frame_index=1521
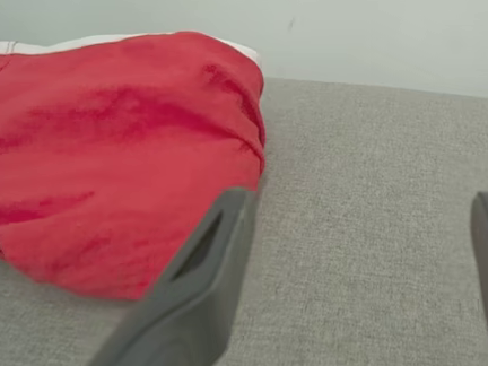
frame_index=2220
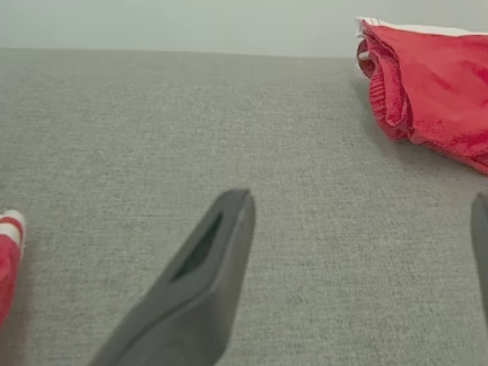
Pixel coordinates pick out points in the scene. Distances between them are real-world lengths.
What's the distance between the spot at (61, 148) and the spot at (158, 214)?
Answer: The actual distance between the spot at (61, 148) and the spot at (158, 214) is close to 7.9 centimetres.
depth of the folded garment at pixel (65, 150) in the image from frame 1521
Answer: Measured from the camera, the folded garment at pixel (65, 150) in the image from frame 1521 is 28.8 centimetres away.
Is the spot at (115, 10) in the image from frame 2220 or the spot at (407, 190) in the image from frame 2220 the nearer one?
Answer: Between the spot at (115, 10) in the image from frame 2220 and the spot at (407, 190) in the image from frame 2220, the one closer to the camera is the spot at (407, 190) in the image from frame 2220.
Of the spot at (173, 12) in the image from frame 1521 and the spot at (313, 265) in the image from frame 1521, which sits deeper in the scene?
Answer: Measured from the camera, the farther of the spot at (173, 12) in the image from frame 1521 and the spot at (313, 265) in the image from frame 1521 is the spot at (173, 12) in the image from frame 1521.
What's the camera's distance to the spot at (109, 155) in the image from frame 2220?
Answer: Along the camera's viewing axis, the spot at (109, 155) in the image from frame 2220 is 31.7 centimetres out.
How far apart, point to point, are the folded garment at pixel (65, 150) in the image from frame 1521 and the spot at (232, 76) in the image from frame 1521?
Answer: Straight-line distance, the folded garment at pixel (65, 150) in the image from frame 1521 to the spot at (232, 76) in the image from frame 1521: 8.6 centimetres.
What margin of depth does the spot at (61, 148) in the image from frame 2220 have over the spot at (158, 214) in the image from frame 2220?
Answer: Subtracting the depth of the spot at (158, 214) in the image from frame 2220 from that of the spot at (61, 148) in the image from frame 2220 gives 4.4 centimetres.
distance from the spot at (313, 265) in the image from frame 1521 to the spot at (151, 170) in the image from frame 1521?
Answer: A straight line from the spot at (313, 265) in the image from frame 1521 to the spot at (151, 170) in the image from frame 1521 would be 8.7 centimetres long.
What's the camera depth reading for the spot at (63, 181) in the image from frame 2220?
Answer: Relative to the camera, the spot at (63, 181) in the image from frame 2220 sits at a depth of 29.8 centimetres.
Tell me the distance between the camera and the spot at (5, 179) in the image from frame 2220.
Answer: From where the picture was taken, the spot at (5, 179) in the image from frame 2220 is about 29.7 centimetres away.
